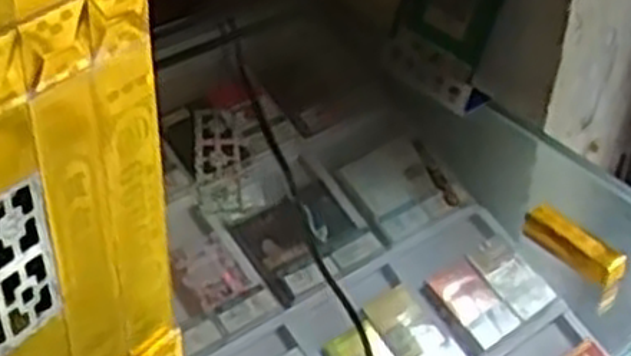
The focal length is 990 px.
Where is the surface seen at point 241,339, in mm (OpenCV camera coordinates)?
(-63, 139, 880)

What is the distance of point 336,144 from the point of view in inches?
39.44

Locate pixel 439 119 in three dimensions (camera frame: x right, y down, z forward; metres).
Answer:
(0.128, -0.060, 1.019)

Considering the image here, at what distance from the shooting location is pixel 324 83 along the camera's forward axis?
104.4cm

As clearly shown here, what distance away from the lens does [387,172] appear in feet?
3.372

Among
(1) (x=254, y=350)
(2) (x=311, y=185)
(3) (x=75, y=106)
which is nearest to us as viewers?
(3) (x=75, y=106)

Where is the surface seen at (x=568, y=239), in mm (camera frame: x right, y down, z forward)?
(206, 50, 801)

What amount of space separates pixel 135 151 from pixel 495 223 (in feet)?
1.728

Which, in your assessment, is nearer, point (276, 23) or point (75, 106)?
point (75, 106)

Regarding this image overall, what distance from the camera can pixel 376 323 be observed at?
92.3cm

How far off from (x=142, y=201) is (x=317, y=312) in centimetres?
33.3

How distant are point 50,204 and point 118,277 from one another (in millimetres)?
89

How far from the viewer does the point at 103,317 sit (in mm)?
628

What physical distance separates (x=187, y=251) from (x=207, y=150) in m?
0.098

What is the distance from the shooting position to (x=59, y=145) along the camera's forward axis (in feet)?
1.739

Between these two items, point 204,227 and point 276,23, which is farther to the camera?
point 276,23

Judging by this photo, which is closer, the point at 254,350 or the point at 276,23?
the point at 254,350

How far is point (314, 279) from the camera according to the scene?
35.79 inches

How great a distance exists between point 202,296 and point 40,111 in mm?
429

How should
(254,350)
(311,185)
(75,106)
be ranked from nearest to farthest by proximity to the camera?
(75,106)
(254,350)
(311,185)

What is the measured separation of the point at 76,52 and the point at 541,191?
59.8cm

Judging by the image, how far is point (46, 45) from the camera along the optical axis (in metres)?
0.490

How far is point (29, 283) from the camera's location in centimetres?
55.6
